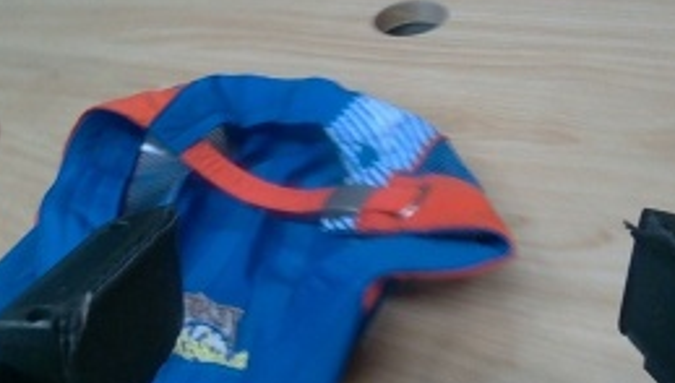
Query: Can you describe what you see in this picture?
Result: A blue and orange cap with an embroidered patch lies on a light wooden surface with a round hole in it, between two dark gripper fingers.
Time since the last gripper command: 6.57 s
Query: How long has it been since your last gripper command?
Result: It has been 6.57 seconds since my last gripper command.
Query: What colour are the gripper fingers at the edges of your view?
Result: Black
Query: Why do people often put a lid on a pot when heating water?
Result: A lid keeps the heat in, so the water boils sooner.
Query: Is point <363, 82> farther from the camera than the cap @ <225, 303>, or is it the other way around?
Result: Point <363, 82>.
